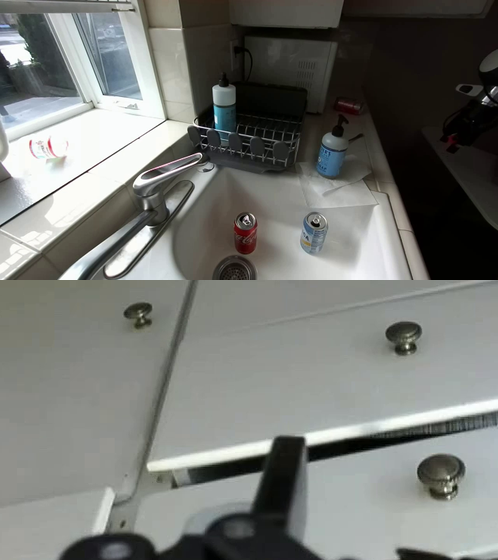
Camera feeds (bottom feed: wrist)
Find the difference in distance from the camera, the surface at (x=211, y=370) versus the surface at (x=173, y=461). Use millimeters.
96
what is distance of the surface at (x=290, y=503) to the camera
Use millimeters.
128
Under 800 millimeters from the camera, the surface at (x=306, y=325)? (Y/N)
Y
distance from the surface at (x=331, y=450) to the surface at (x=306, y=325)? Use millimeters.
171
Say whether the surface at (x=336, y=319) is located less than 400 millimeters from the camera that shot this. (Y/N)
N
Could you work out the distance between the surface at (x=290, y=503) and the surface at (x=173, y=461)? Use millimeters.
382
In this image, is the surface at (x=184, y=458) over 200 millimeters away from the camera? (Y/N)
Y
